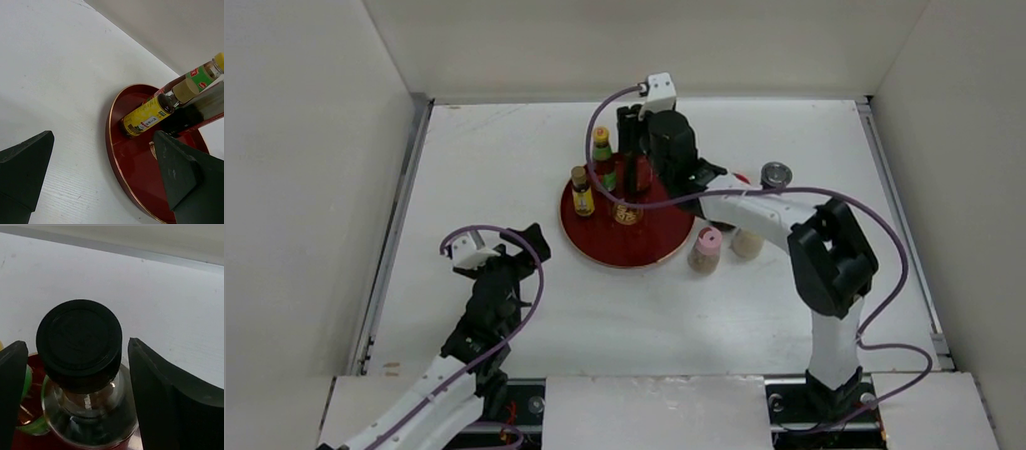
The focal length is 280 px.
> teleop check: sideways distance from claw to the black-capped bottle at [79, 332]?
Right by 2mm
